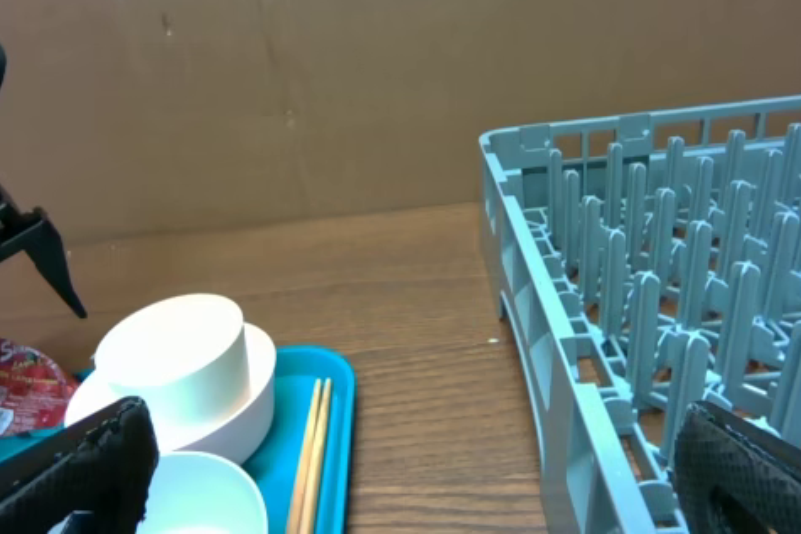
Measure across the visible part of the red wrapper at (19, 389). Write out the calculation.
True span ≈ 6.0 cm
Opposite edges: (6, 436), (31, 348)
Span in the image = √((31 - 6)² + (436 - 348)²) = 91 px
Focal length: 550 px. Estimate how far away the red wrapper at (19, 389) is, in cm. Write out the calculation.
Depth = focal length × true span / span in the image = 550 × 6.0 / 91 = 36.3 cm
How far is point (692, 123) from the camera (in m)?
0.527
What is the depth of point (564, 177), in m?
0.510
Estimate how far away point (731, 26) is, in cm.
55.0
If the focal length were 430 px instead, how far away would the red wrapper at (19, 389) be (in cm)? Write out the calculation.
Depth = focal length × true span / span in the image = 430 × 6.0 / 91 = 28.4 cm
